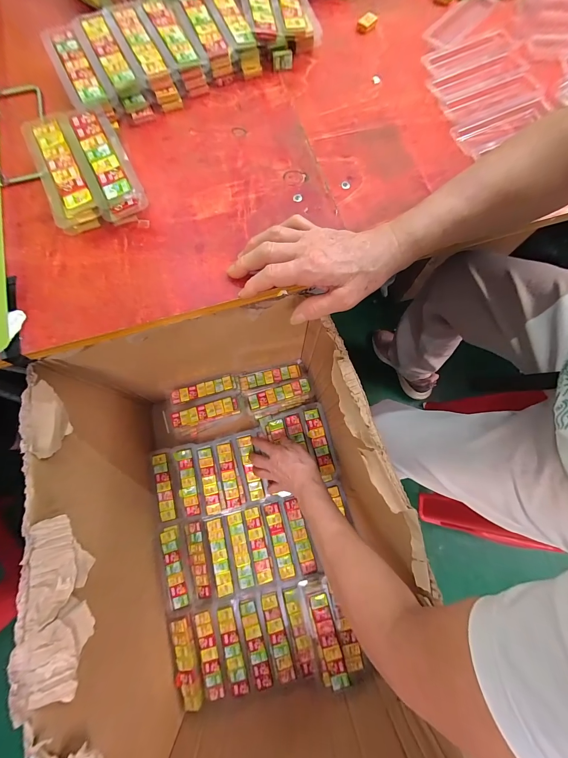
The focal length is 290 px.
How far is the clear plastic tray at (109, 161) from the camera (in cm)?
30.8
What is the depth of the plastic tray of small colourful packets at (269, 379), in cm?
58.1
